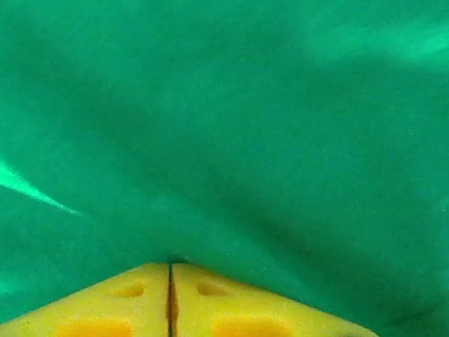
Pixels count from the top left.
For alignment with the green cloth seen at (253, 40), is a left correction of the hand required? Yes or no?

No

